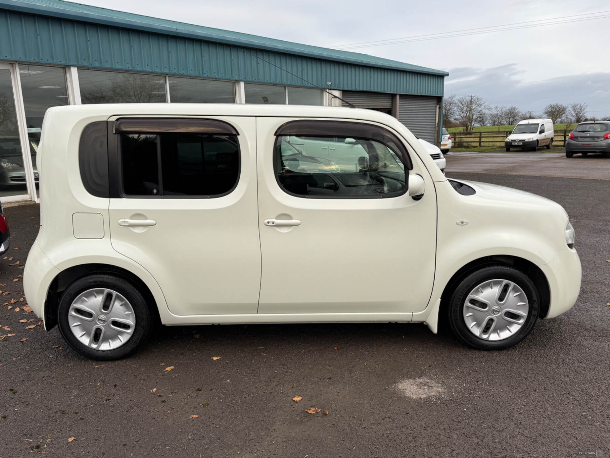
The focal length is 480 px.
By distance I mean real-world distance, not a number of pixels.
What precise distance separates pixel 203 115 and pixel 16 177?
8.64m

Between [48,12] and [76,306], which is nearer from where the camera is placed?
[76,306]

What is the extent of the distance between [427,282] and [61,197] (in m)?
2.68

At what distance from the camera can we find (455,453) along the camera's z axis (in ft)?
8.35

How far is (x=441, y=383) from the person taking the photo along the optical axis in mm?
3233

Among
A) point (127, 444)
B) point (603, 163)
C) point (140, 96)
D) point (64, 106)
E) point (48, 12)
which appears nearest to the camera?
point (127, 444)

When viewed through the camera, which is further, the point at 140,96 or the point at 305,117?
the point at 140,96

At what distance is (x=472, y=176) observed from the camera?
1532 centimetres

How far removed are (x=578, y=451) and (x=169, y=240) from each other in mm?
2801

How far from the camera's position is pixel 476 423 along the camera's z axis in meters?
2.81

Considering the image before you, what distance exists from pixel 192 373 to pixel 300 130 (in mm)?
1900

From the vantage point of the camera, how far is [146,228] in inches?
133

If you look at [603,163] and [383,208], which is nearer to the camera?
[383,208]

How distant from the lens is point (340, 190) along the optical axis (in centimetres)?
347

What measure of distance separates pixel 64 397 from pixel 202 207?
1552 mm

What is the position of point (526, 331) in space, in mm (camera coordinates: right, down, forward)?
(1687, 777, 3625)

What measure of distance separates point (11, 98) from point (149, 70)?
3112 millimetres

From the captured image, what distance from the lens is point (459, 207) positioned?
11.4 ft

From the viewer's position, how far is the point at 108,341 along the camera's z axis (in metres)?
3.55

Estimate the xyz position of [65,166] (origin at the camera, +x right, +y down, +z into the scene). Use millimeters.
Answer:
(-1663, -431, 3312)

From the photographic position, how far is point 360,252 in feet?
11.3

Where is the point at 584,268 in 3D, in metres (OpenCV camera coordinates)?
(3.35, 0.47, 5.71)

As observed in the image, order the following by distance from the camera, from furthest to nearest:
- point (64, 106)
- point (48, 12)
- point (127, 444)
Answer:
point (48, 12) → point (64, 106) → point (127, 444)
